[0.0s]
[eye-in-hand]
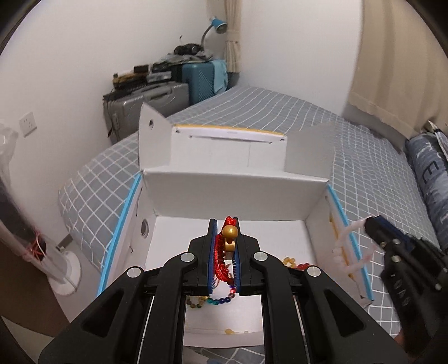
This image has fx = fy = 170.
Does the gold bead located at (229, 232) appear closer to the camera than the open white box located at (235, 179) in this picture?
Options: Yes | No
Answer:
Yes
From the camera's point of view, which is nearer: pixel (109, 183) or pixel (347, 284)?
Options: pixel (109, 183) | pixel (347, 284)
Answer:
pixel (347, 284)
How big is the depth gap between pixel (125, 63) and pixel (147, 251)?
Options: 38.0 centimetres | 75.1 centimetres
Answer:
38.0 centimetres
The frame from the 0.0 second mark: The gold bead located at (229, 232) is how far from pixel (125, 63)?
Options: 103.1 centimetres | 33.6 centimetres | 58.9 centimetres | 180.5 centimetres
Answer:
103.1 centimetres
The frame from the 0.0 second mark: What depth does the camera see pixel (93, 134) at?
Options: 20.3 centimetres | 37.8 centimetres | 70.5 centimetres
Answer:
70.5 centimetres
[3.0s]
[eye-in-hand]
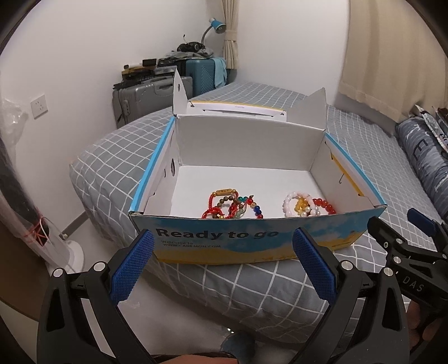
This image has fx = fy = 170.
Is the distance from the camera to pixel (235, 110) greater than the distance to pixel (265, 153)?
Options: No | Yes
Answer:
Yes
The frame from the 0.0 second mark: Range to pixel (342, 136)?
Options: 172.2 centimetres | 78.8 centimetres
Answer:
78.8 centimetres
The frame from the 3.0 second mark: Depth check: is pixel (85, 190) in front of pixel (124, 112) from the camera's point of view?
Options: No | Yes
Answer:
Yes
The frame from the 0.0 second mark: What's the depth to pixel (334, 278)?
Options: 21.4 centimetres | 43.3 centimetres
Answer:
21.4 centimetres
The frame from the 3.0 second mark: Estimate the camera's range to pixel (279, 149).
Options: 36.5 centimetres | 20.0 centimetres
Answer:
36.5 centimetres
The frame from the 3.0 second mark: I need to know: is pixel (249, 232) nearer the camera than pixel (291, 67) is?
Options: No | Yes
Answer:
Yes
